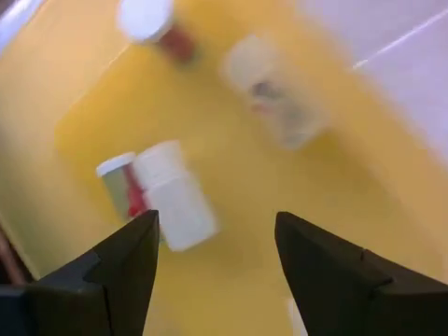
Prompt: Along the approach axis only, how far from the fingertips to the small bottle at pixel (x=147, y=23)?
Response: ~7.7 centimeters.

Prompt: Is the gripper to the left of the small bottle at pixel (x=147, y=23) in the image?
Response: No.

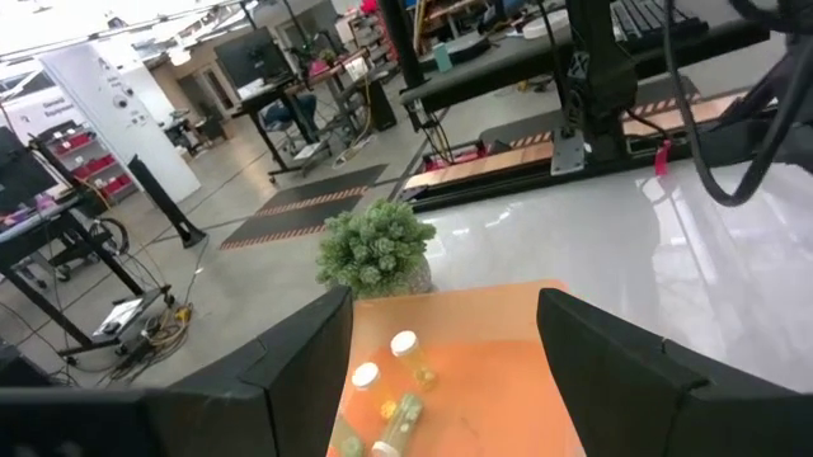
Prompt: Along the approach axis only, how far from the fingertips to the small bottle at pixel (x=404, y=348)?
Response: ~23.6 centimeters.

Prompt: Is the gripper to the left of the small bottle at pixel (x=404, y=348) in the image?
Response: No.

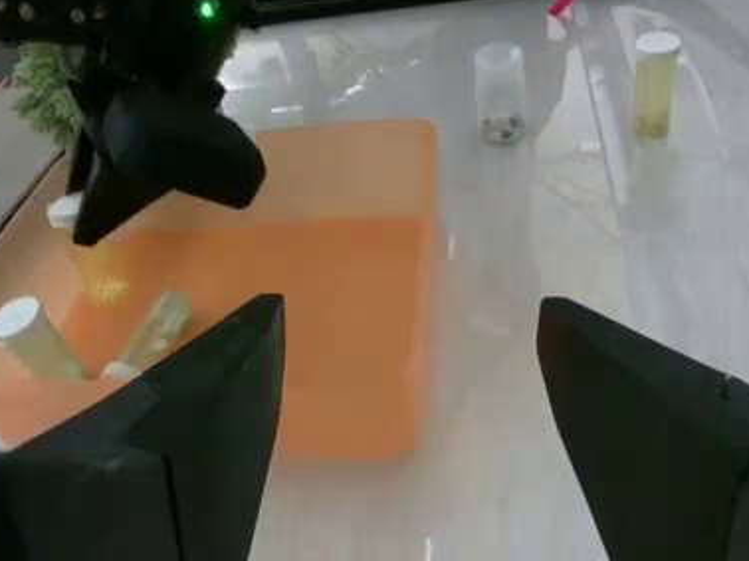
Prompt: Along the approach axis only, how far from the fingertips to the small bottle at pixel (x=22, y=332)?
Response: ~18.1 centimeters.

Prompt: Is the gripper to the left of the small bottle at pixel (x=22, y=332) in the image?
Response: No.

